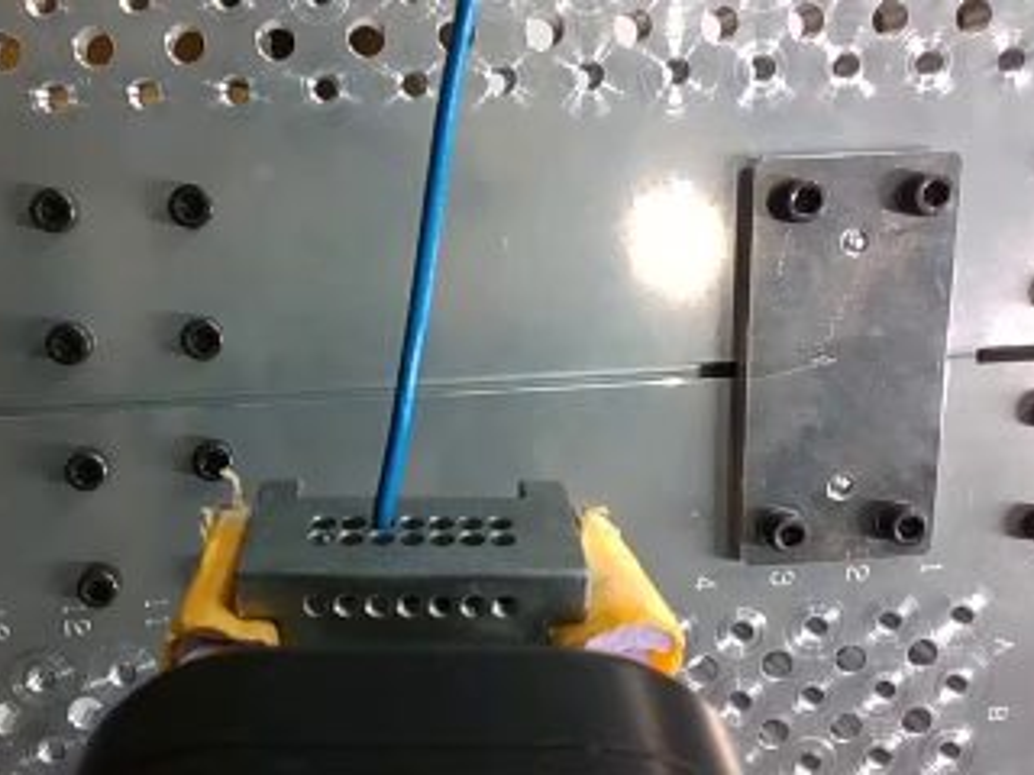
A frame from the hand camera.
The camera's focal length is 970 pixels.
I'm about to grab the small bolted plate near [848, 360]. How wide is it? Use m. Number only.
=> 0.051
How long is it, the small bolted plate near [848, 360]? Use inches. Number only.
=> 3.9
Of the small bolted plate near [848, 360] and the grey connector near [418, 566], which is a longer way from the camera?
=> small bolted plate
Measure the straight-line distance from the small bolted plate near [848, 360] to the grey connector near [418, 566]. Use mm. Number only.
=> 166
